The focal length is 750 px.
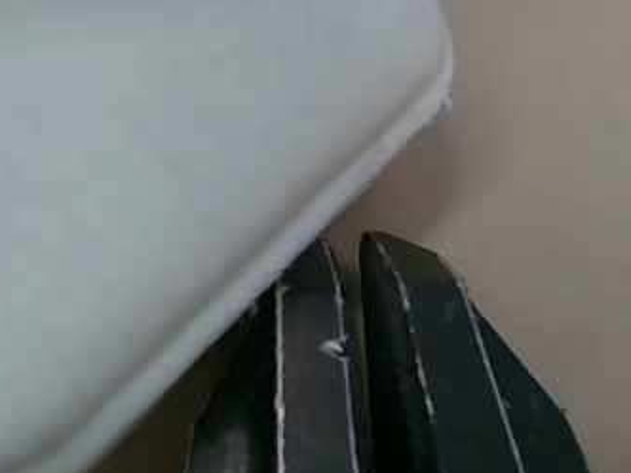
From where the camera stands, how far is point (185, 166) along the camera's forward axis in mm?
69

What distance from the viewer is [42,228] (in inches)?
2.49

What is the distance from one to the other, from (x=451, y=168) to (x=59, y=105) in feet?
0.192

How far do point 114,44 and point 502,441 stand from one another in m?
0.051

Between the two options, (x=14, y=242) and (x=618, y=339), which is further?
(x=618, y=339)

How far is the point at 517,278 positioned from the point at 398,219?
0.061 ft

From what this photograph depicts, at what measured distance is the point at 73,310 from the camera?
0.207ft

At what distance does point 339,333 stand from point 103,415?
0.87 inches

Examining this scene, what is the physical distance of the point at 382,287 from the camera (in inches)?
2.97

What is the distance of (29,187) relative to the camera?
64 mm

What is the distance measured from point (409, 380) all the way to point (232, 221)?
2.1cm

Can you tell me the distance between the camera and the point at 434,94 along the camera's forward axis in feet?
0.299

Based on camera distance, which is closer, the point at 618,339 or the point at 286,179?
the point at 286,179

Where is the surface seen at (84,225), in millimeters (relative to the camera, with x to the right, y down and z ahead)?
(-20, -1, 64)

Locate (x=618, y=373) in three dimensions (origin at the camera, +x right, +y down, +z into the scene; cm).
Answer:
(4.0, 1.8, 10.2)

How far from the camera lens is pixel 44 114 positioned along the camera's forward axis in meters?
0.067

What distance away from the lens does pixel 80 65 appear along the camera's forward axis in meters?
0.070

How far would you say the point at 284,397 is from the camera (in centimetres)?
6.3

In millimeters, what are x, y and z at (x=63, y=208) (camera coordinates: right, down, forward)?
(-22, -2, 64)

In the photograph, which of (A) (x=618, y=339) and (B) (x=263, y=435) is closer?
(B) (x=263, y=435)

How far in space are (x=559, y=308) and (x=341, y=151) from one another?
0.148ft
